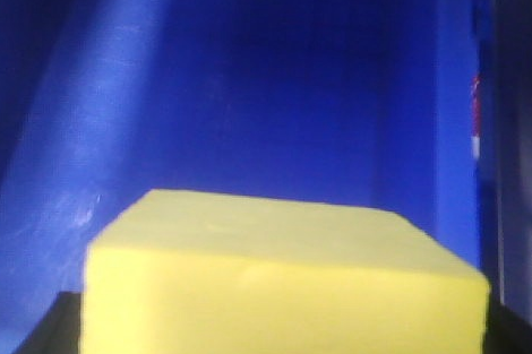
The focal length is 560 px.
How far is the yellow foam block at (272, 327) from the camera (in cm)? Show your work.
Physical size ≈ 5.4 cm
Opposite edges: (80, 327), (485, 327)
Apparent size = 485 − 80 = 405 px
Distance from the camera = focal length × physical size / apparent size = 560 × 5.4 / 405 = 7.5 cm
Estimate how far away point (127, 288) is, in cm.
7.1
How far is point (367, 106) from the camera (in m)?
0.46
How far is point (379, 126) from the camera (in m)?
0.44
